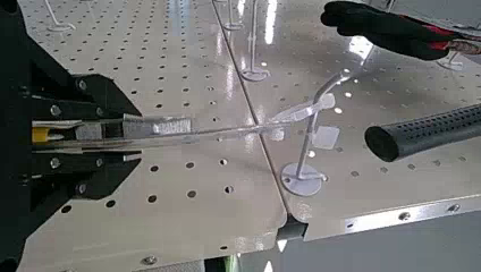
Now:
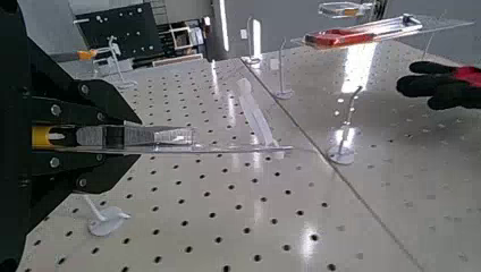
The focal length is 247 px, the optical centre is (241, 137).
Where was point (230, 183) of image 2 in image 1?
[138, 76]
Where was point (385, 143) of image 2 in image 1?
[302, 73]
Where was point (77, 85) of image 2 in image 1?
on the gripper
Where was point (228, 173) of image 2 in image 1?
[141, 70]
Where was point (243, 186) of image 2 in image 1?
[148, 80]
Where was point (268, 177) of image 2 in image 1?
[175, 78]
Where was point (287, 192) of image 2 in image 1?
[186, 90]
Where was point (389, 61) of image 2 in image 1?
hidden
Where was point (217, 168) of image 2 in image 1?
[133, 65]
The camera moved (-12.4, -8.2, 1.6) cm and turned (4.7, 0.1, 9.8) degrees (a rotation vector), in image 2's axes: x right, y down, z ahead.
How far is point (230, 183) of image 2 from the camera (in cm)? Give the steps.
In image 1: (138, 76)
Lens distortion: small
Corrected for the turn = (138, 76) rotated by (-4.7, -0.1, -9.8) degrees = (132, 115)
Parallax in x = 132 − 230 = -98 px
Pixels from centre = 132 − 241 = -109 px
Depth = (focal length × move right − pixels from centre × move ahead) / parallax = (247 × (-12.4) − (-109) × 1.6) / (-98) = (-3062.8 − (-174.4)) / (-98) = -2888.4 / (-98) = 29.5 cm
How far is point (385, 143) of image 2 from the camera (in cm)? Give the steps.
In image 1: (302, 73)
Lens distortion: small
Corrected for the turn = (302, 73) rotated by (-4.7, -0.1, -9.8) degrees = (291, 85)
Parallax in x = 291 − 385 = -94 px
Pixels from centre = 291 − 241 = 50 px
Depth = (focal length × move right − pixels from centre × move ahead) / parallax = (247 × (-12.4) − 50 × 1.6) / (-94) = (-3062.8 − 80) / (-94) = -3142.8 / (-94) = 33.4 cm
